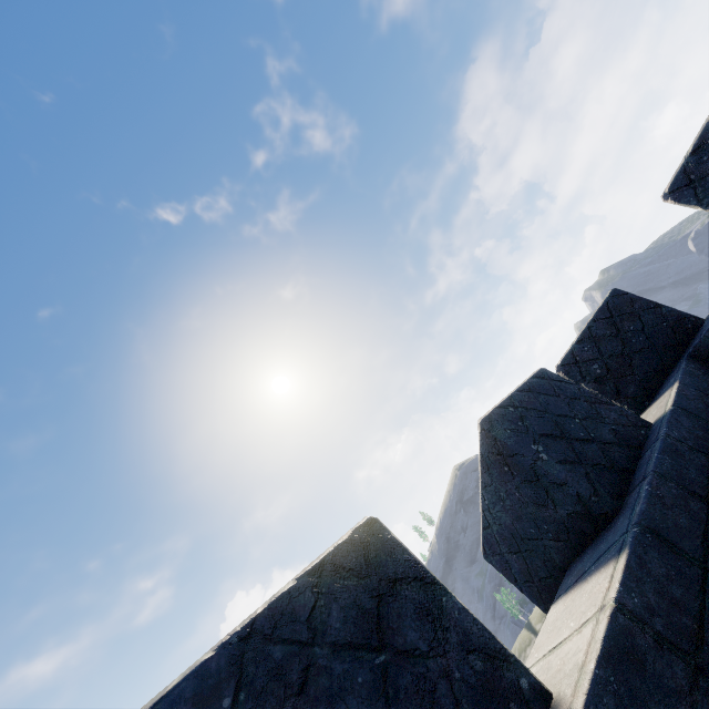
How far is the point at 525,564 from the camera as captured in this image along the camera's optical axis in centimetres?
275

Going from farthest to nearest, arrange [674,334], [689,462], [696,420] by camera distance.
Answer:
1. [674,334]
2. [696,420]
3. [689,462]

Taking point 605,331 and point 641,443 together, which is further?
point 605,331

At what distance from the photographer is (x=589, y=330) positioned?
14.6 feet

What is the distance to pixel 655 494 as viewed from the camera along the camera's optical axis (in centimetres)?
195

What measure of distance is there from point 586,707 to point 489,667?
1.18 ft

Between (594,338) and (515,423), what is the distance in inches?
99.6

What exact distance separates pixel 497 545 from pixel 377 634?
187cm

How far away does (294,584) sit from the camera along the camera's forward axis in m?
1.54

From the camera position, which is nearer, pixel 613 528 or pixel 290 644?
pixel 290 644

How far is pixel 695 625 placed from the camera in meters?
1.39

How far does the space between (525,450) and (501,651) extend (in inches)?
52.6

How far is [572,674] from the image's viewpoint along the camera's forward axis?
1335mm

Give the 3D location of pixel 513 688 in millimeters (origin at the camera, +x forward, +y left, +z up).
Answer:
(1354, -607, -1275)

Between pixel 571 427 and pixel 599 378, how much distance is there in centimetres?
188

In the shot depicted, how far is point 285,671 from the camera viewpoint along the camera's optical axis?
50.5 inches

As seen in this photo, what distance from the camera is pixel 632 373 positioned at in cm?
410

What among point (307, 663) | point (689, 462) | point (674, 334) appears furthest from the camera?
point (674, 334)

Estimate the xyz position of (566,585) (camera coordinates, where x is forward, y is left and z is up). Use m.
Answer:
(2.23, -1.33, -1.45)

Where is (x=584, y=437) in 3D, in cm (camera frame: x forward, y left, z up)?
(271, -176, -63)

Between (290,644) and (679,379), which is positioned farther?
(679,379)

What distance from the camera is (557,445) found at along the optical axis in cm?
258

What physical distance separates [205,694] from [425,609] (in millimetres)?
879
